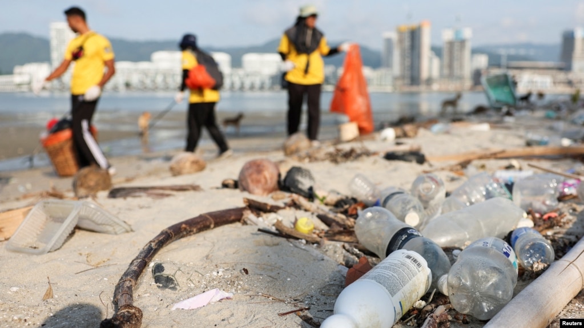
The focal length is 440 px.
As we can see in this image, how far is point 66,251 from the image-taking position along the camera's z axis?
2379mm

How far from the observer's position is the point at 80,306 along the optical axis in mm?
1760

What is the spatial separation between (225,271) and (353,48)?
586 cm

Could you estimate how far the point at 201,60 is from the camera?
589 centimetres

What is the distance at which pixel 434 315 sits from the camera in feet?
5.42

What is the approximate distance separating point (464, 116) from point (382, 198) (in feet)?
32.9

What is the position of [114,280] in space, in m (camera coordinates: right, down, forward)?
(-0.81, 0.54, 2.00)

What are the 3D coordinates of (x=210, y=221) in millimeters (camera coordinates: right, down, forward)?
(-498, 354, 2688)

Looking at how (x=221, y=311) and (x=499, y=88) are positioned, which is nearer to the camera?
(x=221, y=311)

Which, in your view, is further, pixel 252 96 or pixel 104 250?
pixel 252 96

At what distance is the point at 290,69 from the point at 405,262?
4825 mm

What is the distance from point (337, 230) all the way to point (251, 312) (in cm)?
107

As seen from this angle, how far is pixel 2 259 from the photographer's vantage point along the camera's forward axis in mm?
2234

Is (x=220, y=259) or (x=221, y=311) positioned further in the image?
(x=220, y=259)

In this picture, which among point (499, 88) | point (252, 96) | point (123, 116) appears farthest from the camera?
point (252, 96)

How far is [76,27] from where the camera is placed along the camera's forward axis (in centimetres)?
504

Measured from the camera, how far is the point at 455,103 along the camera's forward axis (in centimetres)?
1650

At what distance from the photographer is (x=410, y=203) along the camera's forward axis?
8.86 feet

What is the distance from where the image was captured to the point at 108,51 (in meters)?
5.17

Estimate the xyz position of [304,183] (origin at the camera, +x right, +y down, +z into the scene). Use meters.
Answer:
(0.10, 0.16, 3.57)

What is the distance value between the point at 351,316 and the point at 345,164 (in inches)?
136

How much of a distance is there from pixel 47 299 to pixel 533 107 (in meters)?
14.3

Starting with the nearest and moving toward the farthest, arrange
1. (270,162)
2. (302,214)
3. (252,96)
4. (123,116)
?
(302,214) < (270,162) < (123,116) < (252,96)
